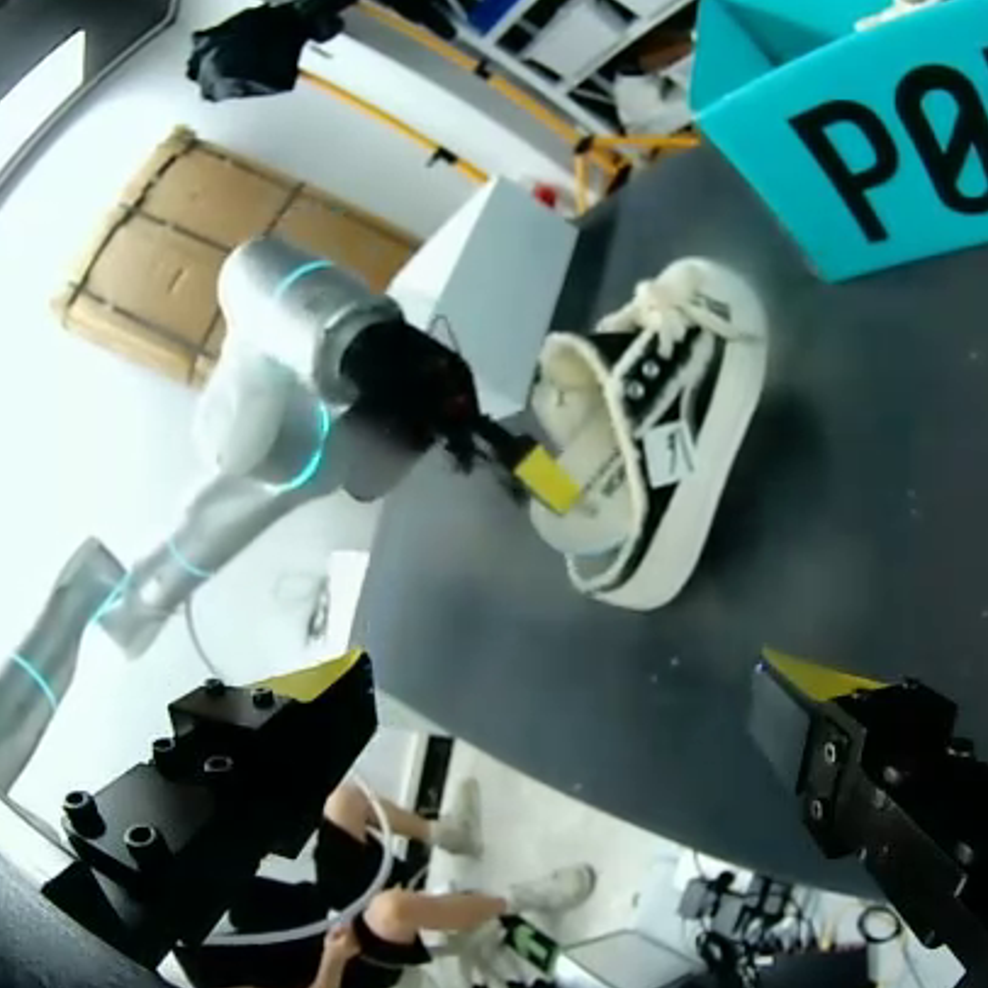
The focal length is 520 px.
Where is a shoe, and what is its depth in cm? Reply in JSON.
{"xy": [643, 402], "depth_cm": 29.0}
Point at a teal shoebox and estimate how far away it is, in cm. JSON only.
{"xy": [874, 113], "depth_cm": 17.1}
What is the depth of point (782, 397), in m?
0.310
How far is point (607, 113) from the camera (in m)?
2.140
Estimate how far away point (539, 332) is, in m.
0.597
